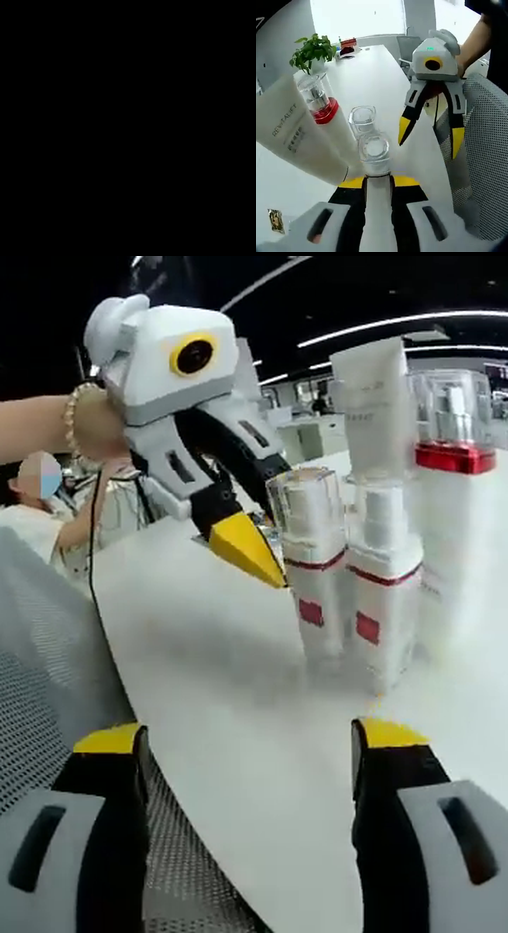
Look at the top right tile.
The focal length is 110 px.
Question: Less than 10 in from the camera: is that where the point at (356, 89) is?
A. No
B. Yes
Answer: A. No

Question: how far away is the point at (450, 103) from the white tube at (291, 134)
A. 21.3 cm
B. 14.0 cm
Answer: A. 21.3 cm

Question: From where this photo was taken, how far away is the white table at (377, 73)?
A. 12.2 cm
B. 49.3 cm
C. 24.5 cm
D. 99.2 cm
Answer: B. 49.3 cm

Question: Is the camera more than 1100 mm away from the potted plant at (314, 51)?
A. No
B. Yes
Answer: A. No

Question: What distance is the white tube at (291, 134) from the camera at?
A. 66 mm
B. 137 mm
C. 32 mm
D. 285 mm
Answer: A. 66 mm

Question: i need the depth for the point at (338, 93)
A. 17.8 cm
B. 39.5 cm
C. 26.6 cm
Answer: B. 39.5 cm

